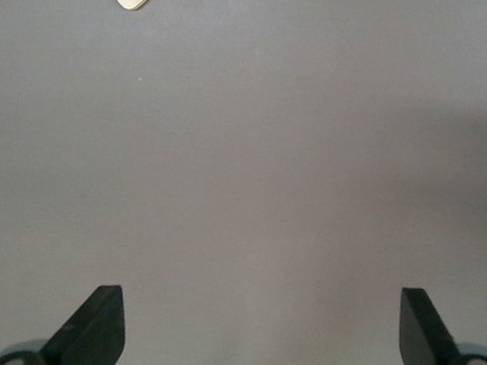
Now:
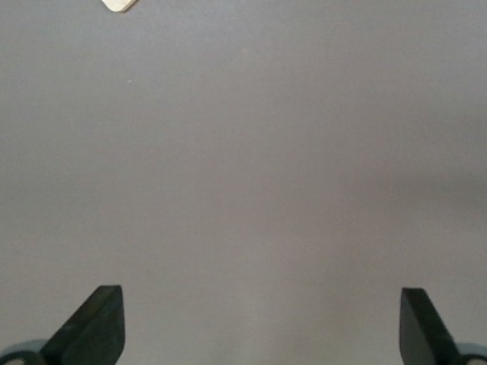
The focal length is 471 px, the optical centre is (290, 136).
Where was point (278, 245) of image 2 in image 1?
[284, 247]
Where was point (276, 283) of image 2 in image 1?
[281, 284]
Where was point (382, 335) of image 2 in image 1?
[385, 339]
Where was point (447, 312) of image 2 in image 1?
[451, 317]
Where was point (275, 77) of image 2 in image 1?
[286, 78]
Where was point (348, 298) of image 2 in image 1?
[352, 301]
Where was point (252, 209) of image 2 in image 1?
[259, 210]
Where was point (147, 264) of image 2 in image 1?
[152, 263]
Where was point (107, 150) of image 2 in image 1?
[115, 148]
